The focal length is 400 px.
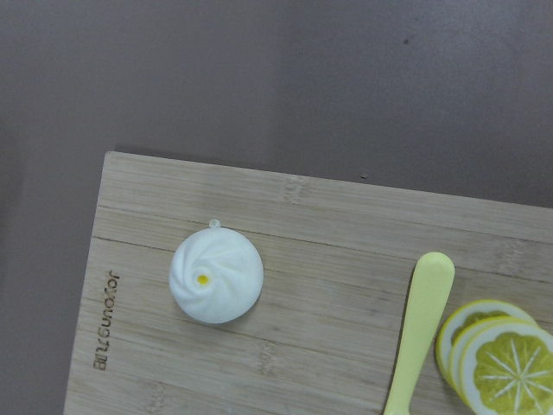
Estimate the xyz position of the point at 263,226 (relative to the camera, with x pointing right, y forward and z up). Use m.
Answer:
(-0.010, 0.265, -0.013)

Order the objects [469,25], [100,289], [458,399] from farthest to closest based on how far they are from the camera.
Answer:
[100,289] > [469,25] > [458,399]

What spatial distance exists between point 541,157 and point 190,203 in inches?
8.97

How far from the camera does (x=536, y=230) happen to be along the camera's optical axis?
0.761ft

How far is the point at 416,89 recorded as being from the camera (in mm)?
266

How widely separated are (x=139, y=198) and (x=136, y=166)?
0.92 inches

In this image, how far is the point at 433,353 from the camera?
0.237 m

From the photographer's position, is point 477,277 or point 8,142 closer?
point 477,277

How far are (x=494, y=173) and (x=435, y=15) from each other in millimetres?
111

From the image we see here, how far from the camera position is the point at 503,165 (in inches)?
9.91

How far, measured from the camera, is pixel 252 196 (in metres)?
0.268

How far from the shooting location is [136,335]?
279mm

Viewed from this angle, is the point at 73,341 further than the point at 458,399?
Yes

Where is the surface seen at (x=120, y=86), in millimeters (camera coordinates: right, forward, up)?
(-123, 312, 94)

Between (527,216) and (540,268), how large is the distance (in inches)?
1.20

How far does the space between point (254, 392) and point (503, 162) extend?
8.53 inches

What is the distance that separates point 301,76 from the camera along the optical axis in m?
0.283

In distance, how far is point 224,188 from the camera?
273 millimetres

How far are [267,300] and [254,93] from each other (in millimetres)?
146

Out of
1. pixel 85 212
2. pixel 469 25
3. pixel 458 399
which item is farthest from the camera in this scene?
pixel 85 212

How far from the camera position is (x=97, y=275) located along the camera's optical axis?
28.8 cm

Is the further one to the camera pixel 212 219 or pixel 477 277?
pixel 212 219

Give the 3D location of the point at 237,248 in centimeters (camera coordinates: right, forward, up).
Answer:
(-2.5, 24.2, -2.6)
